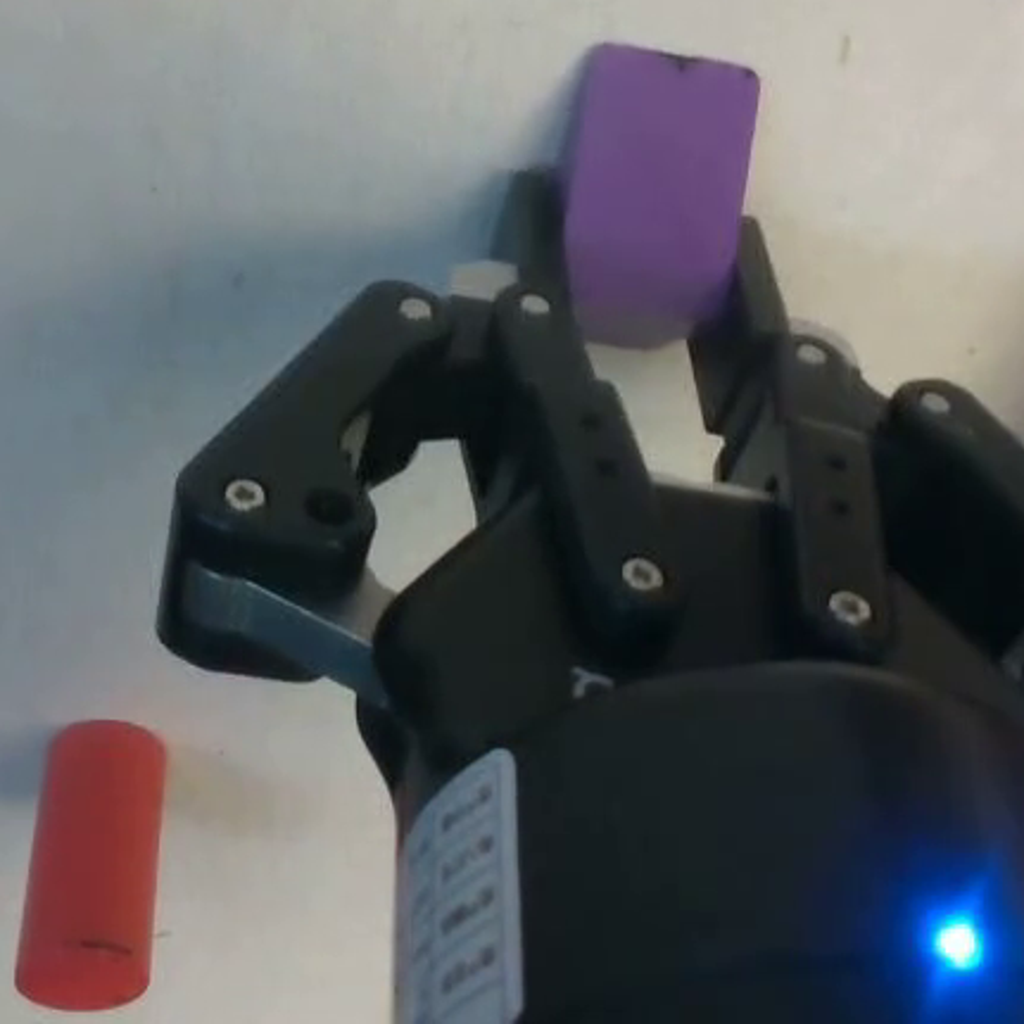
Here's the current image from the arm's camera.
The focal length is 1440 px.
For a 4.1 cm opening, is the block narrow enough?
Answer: Yes
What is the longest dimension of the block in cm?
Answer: 5.4 cm
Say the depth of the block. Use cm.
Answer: 23.9 cm
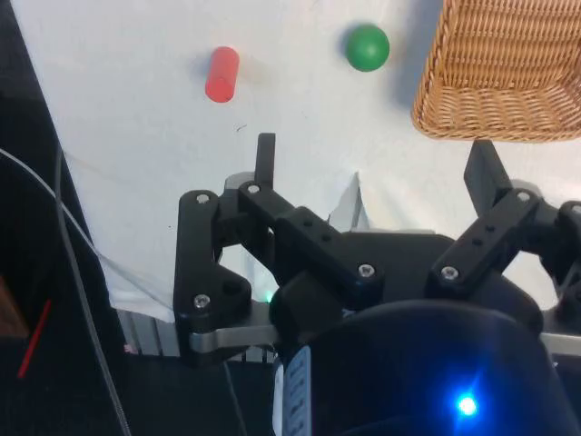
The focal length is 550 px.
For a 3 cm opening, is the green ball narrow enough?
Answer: No
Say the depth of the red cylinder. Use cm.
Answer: 54.2 cm
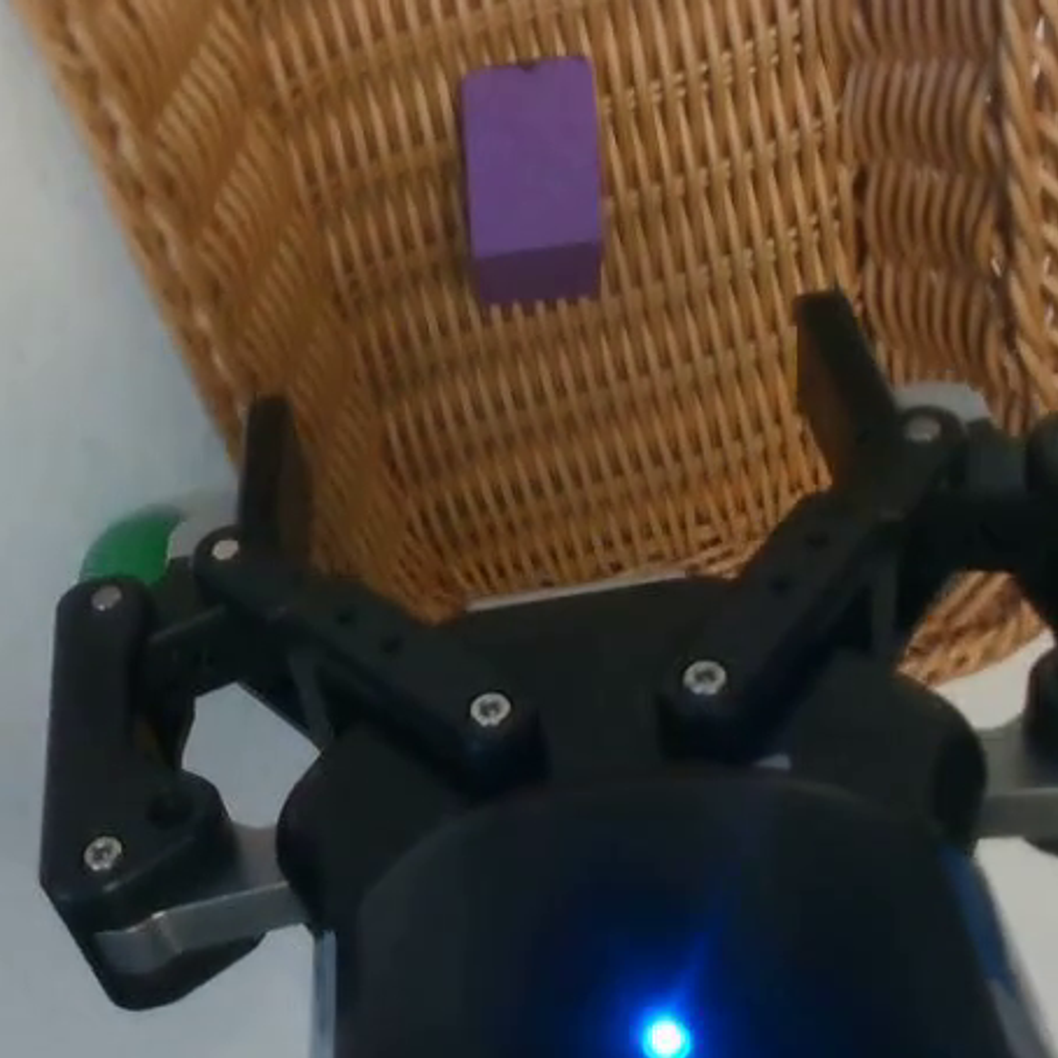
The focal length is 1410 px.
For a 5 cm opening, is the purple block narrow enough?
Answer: Yes
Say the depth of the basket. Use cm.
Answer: 34.1 cm
